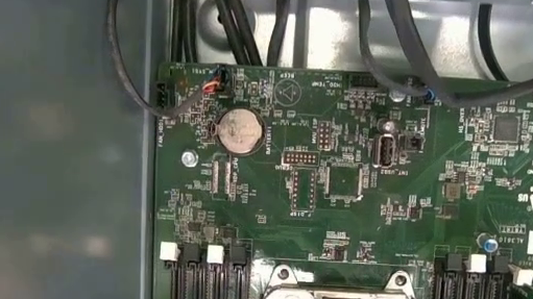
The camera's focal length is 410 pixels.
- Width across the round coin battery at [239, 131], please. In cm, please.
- 2.1 centimeters
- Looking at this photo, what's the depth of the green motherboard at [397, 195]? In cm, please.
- 19.8 centimeters
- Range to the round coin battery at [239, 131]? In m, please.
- 0.189 meters
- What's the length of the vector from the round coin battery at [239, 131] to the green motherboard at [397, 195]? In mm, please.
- 80 millimeters
